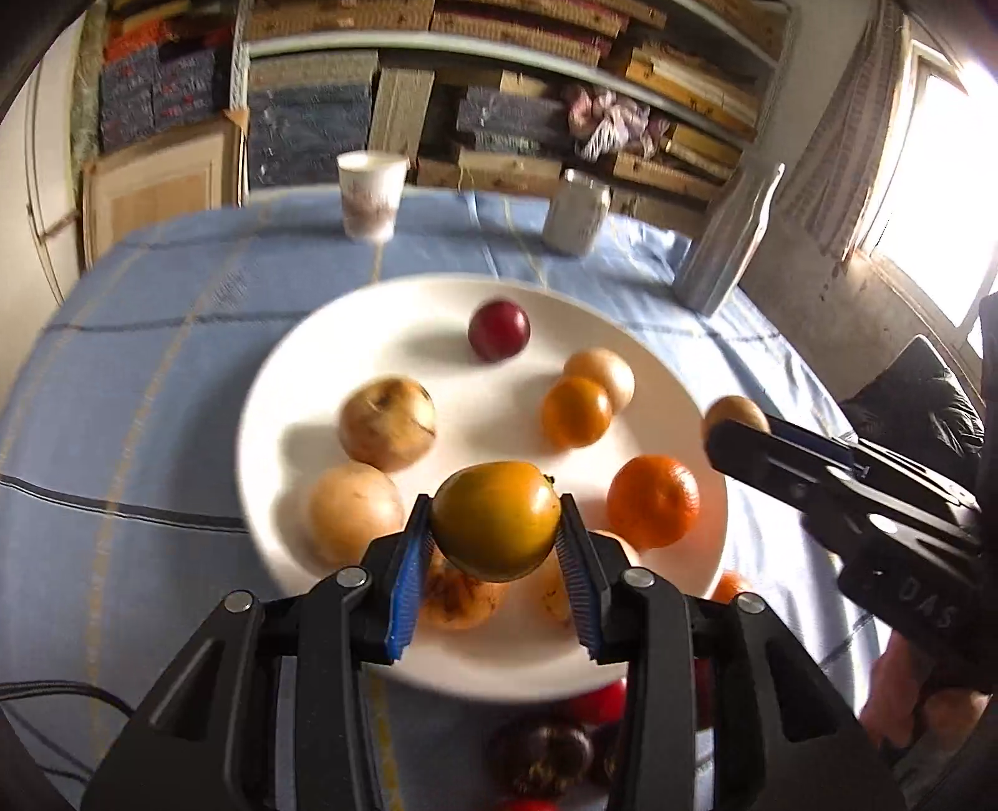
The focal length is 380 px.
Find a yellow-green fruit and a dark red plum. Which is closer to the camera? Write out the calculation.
Yellow-green fruit: pixel (495, 518), depth ≈ 9.5 cm
Dark red plum: pixel (499, 330), depth ≈ 23.0 cm
Depths: 9.5 < 23.0
Answer: yellow-green fruit
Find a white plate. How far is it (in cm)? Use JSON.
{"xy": [436, 661], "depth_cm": 11.1}
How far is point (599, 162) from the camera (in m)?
1.035
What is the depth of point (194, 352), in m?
0.211
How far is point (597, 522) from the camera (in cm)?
18.6
